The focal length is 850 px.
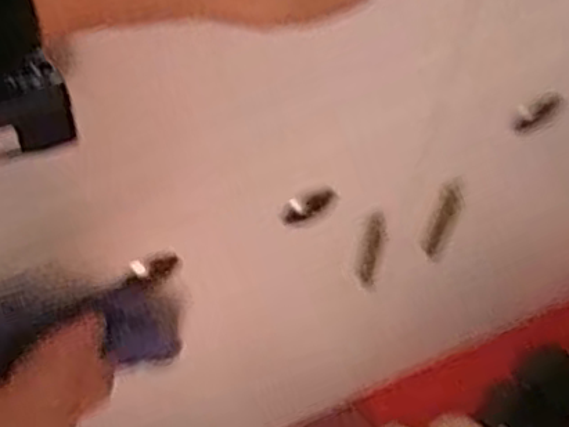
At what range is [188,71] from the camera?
0.381 m

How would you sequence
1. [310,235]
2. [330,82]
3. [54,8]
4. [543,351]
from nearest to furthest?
[54,8] < [330,82] < [310,235] < [543,351]

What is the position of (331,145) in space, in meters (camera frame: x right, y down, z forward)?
(0.027, -0.038, 0.490)

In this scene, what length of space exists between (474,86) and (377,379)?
0.679 meters

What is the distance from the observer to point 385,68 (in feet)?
1.457

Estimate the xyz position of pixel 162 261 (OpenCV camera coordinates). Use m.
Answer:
(-0.074, 0.029, 0.515)

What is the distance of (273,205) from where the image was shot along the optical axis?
517 mm

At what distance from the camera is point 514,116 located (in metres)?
0.564

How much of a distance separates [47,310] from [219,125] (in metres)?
0.156

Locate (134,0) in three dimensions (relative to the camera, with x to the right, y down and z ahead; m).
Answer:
(-0.047, -0.066, 0.277)

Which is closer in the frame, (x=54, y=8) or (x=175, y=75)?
(x=54, y=8)

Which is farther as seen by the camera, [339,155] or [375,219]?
[375,219]

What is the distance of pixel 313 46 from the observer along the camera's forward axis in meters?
0.402

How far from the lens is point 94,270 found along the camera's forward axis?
18.96 inches

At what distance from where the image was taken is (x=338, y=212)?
0.561 m

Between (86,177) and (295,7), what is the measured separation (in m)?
0.152

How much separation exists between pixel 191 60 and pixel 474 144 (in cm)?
25.9

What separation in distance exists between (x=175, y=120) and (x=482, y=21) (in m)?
0.167

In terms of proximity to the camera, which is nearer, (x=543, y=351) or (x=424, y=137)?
(x=424, y=137)

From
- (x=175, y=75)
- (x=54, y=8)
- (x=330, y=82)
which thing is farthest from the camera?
(x=330, y=82)

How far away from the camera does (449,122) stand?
52.8cm

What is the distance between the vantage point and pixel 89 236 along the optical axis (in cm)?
45.6

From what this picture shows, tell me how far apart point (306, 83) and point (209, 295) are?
0.687 ft
